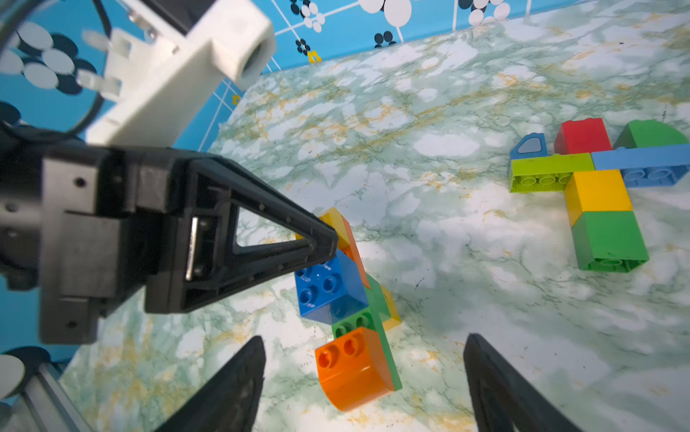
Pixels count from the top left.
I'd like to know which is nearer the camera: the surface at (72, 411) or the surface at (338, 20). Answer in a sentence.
The surface at (72, 411) and the surface at (338, 20) differ in depth, and the closer of them is the surface at (72, 411).

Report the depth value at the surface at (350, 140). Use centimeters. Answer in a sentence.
The surface at (350, 140) appears at a camera distance of 40.3 cm.

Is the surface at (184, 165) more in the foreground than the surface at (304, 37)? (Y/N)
Y.

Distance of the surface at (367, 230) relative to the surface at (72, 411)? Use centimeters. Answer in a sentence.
Going straight from the surface at (72, 411) to the surface at (367, 230) covers 50.3 cm.

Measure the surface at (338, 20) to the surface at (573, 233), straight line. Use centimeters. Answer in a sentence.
The 3D distance between the surface at (338, 20) and the surface at (573, 233) comes to 55.1 cm.

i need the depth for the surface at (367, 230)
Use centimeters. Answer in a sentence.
The camera sees the surface at (367, 230) at a depth of 30.9 cm.

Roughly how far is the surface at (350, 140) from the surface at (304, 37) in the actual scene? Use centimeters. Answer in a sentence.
distance from the surface at (350, 140) to the surface at (304, 37) is roughly 34.0 cm

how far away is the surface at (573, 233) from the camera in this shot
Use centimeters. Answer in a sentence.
Measured from the camera, the surface at (573, 233) is 22.2 cm away.

